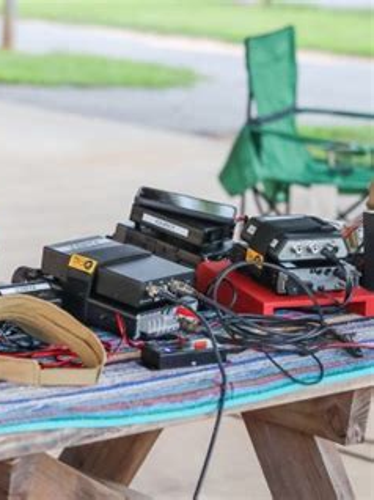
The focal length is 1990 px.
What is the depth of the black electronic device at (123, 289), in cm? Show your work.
Opposite edges: (40, 264), (174, 309)
Real size ~ 25.2 cm
Size in pixels = sqrt((174 - 40)**2 + (309 - 264)**2) = 141 px
Distance = focal length * real size / size in pixels = 1990 * 25.2 / 141 = 355.7 cm
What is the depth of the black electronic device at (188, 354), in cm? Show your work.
Opposite edges: (140, 355), (226, 352)
Real size ~ 14.4 cm
Size in pixels = sqrt((226 - 140)**2 + (355 - 352)**2) = 86 px
Distance = focal length * real size / size in pixels = 1990 * 14.4 / 86 = 333.2 cm
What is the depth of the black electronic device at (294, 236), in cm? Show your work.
Opposite edges: (240, 239), (344, 239)
Real size ~ 20.0 cm
Size in pixels = 344 - 240 = 104 px
Distance = focal length * real size / size in pixels = 1990 * 20.0 / 104 = 382.7 cm
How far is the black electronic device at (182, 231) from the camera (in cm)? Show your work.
Opposite edges: (117, 224), (230, 249)
Real size ~ 23.3 cm
Size in pixels = sqrt((230 - 117)**2 + (249 - 224)**2) = 116 px
Distance = focal length * real size / size in pixels = 1990 * 23.3 / 116 = 399.7 cm
